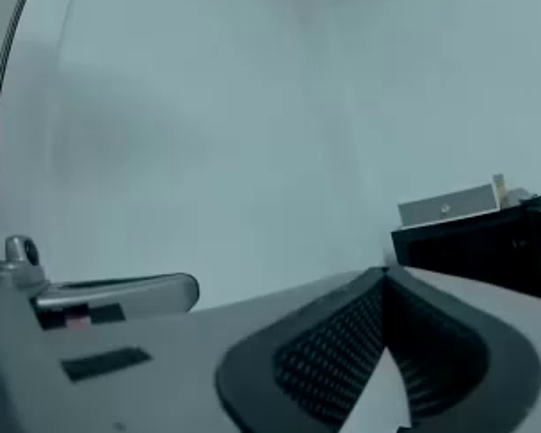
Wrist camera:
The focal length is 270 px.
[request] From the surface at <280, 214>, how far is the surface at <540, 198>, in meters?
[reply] 0.705
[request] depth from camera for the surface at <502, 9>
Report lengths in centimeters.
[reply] 48.1
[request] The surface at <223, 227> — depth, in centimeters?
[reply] 72.9
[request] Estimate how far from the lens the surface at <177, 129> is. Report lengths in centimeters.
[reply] 66.9
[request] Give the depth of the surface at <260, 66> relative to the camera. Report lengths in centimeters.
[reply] 86.8
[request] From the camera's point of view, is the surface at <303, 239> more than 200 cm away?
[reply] No
